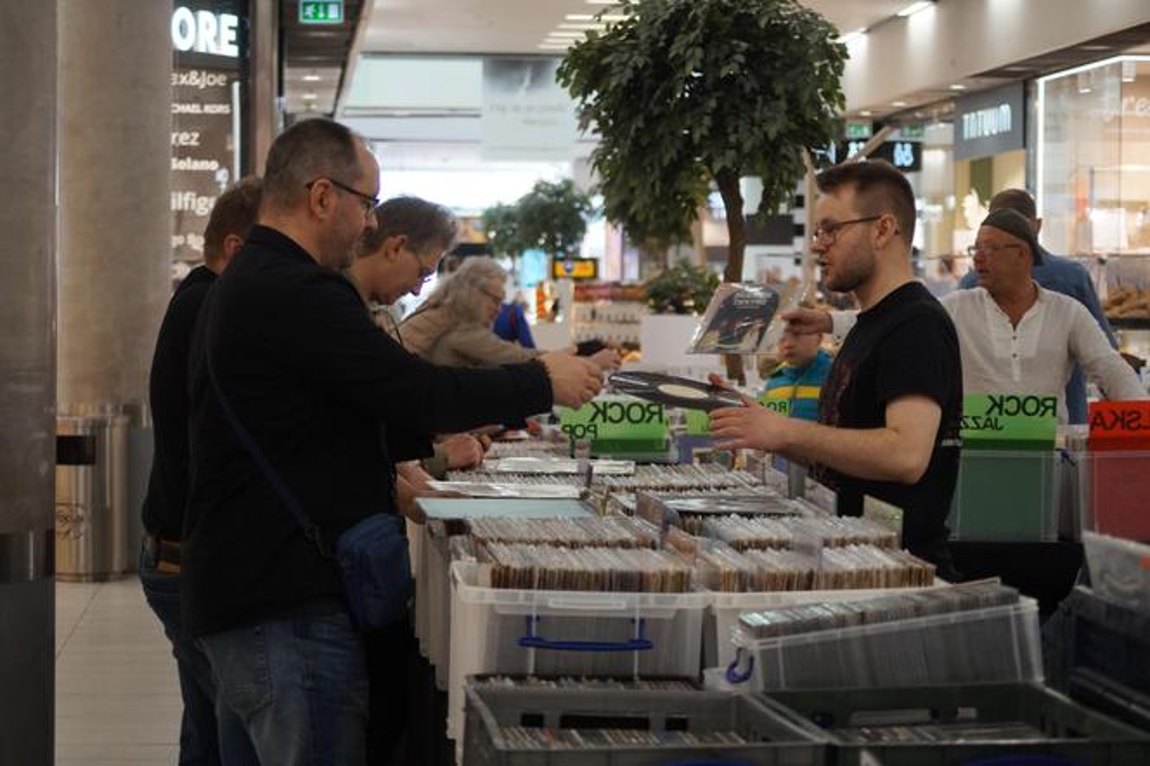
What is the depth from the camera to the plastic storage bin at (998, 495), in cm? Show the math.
Edges: (954, 495), (1059, 495)
Actual size across the view ≈ 27.8 cm
Apparent size = 1059 − 954 = 105 px
Focal length ≈ 1770 px
Depth = focal length × actual size / apparent size = 1770 × 27.8 / 105 = 468.6 cm
